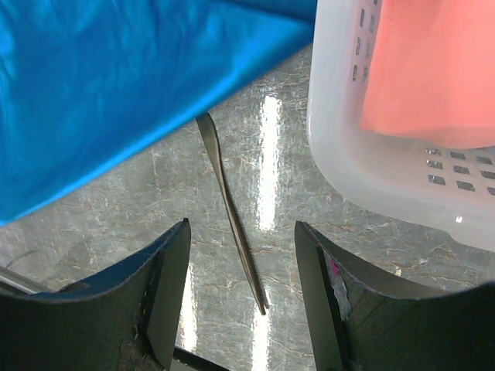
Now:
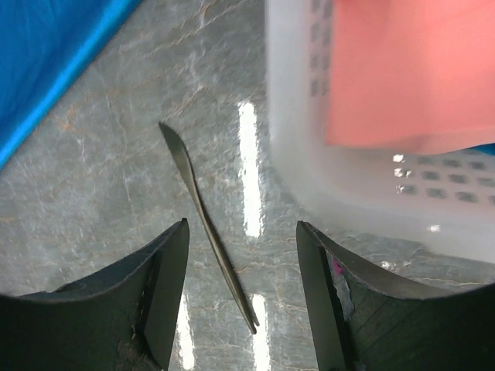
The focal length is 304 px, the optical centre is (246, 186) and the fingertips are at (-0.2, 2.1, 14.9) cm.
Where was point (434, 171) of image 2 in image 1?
[466, 166]
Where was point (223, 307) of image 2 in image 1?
[236, 286]
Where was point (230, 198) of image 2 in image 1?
[254, 180]
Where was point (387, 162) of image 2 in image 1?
[419, 154]
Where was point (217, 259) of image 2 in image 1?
[234, 239]
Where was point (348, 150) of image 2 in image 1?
[382, 137]
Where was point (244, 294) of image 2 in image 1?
[257, 275]
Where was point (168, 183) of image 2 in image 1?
[195, 161]
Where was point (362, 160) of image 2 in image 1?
[394, 149]
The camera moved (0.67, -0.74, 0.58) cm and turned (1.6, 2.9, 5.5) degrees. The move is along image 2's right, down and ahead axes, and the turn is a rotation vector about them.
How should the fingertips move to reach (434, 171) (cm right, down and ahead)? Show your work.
Same point in image 1: (466, 166)
Lens distortion: small
Corrected for the turn = (466, 166) rotated by (-1.6, -2.9, -5.5) degrees = (441, 156)
Disparity in y = 156 - 171 = -15 px
Pixels from centre = 156 - 186 = -30 px
Depth = (focal length · move down - pixels from centre · move ahead) / disparity = (304 · (-0.74) - (-30) · 0.58) / (-15) = (-224.96 - (-17.4)) / (-15) = -207.56 / (-15) = 13.8 cm
Right of the camera = (x - centre x) · depth / focal length = (434 - 246) · 13.8 / 304 = 8.5 cm
Down from the camera = (y - centre y) · depth / focal length = (171 - 186) · 13.8 / 304 = -0.7 cm
Offset = (right, down, depth) - fingertips = (8.5, -0.7, 13.8) - (-0.2, 2.1, 14.9) = (8.7, -2.8, -1.1) cm
Would the fingertips close on that exact spot? no
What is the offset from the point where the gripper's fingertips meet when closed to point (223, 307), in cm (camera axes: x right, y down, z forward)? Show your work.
Same point in image 1: (236, 286)
Lens distortion: small
Corrected for the turn = (236, 286) rotated by (-1.6, -2.9, -5.5) degrees = (231, 297)
Disparity in y = 297 - 307 = -10 px
Pixels from centre = 297 - 186 = 111 px
Depth = (focal length · move down - pixels from centre · move ahead) / disparity = (304 · (-0.74) - 111 · 0.58) / (-10) = (-224.96 - 64.38) / (-10) = -289.34 / (-10) = 28.9 cm
Right of the camera = (x - centre x) · depth / focal length = (223 - 246) · 28.9 / 304 = -2.2 cm
Down from the camera = (y - centre y) · depth / focal length = (307 - 186) · 28.9 / 304 = 11.5 cm
Offset = (right, down, depth) - fingertips = (-2.2, 11.5, 28.9) - (-0.2, 2.1, 14.9) = (-2.0, 9.4, 14.0) cm
Would the fingertips close on that exact spot? no
